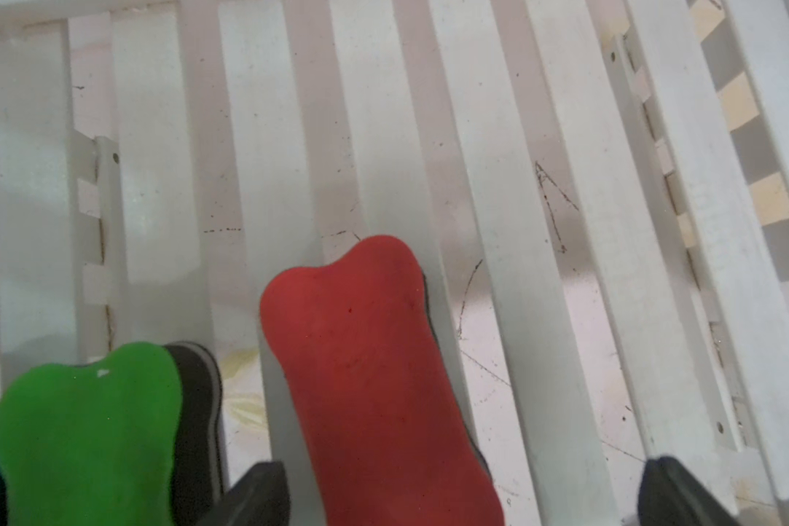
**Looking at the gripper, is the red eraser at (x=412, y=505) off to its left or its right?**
left

